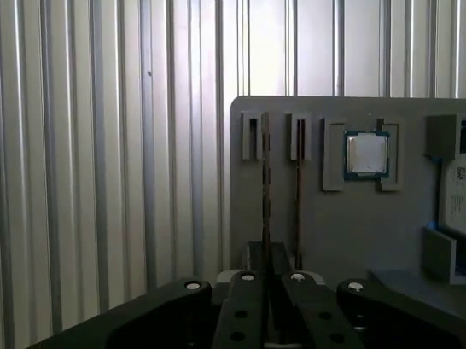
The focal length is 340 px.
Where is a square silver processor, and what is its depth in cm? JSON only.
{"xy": [366, 148], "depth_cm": 26.1}
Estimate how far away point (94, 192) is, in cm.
27.6
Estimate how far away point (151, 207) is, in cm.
27.8
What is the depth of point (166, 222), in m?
0.279
